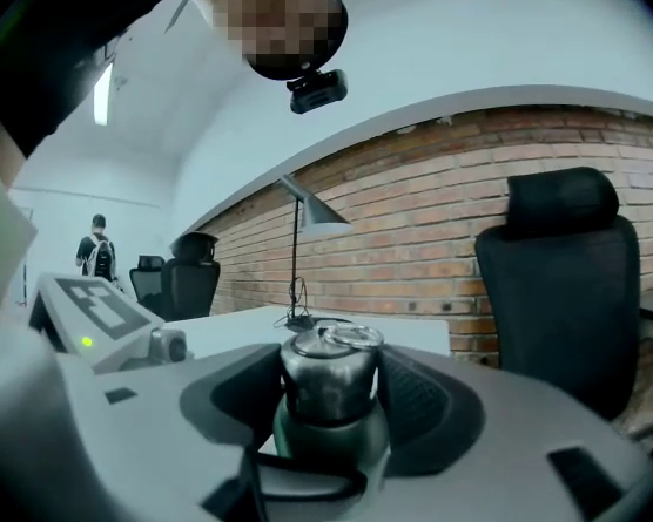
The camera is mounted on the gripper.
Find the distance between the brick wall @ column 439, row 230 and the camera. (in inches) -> roughly 19.8 inches
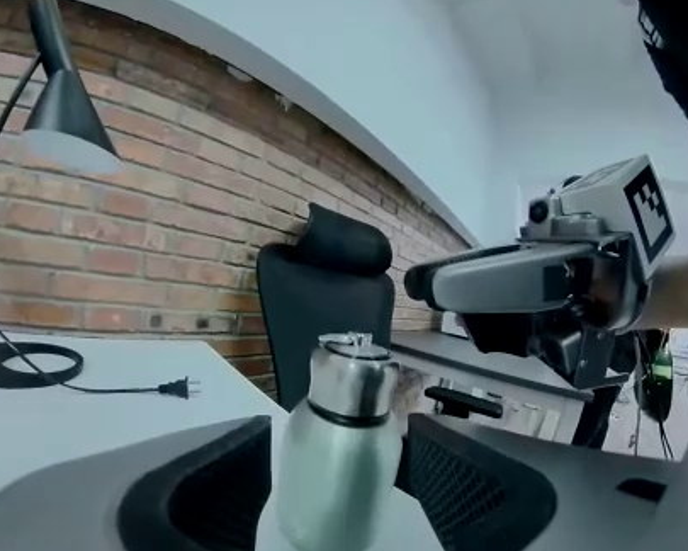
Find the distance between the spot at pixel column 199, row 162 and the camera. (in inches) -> roughly 21.0 inches
